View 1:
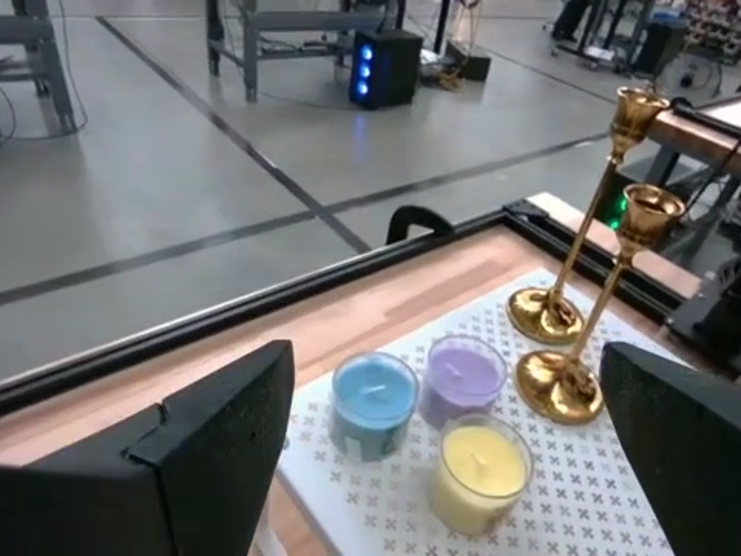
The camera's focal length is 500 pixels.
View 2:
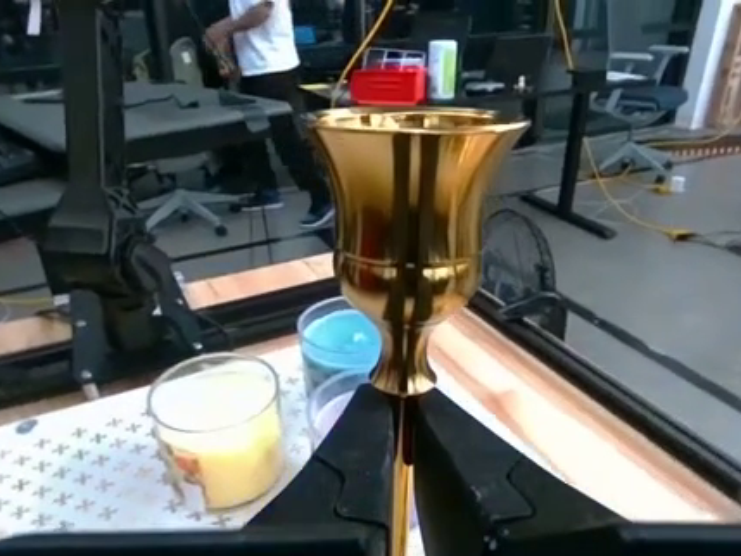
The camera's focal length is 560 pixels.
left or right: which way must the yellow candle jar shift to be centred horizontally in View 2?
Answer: Right.
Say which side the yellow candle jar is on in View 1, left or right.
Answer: Right.
